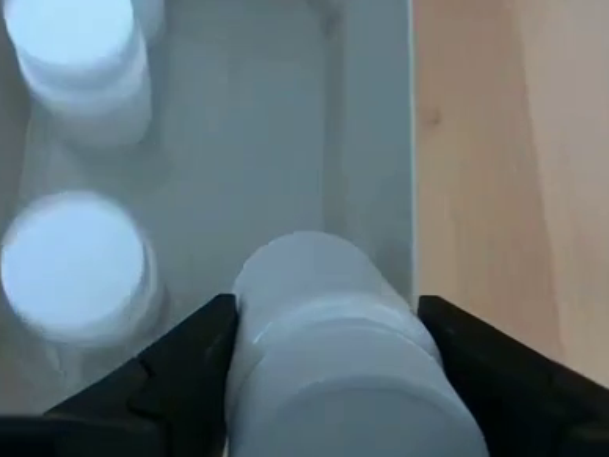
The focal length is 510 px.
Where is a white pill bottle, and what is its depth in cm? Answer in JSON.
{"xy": [339, 368], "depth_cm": 7.1}
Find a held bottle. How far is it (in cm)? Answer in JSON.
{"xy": [74, 264], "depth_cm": 13.2}
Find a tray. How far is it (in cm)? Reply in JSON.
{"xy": [245, 116], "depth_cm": 22.6}
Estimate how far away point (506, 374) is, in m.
0.070
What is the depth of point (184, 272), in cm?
20.7
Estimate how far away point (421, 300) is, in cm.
10.4
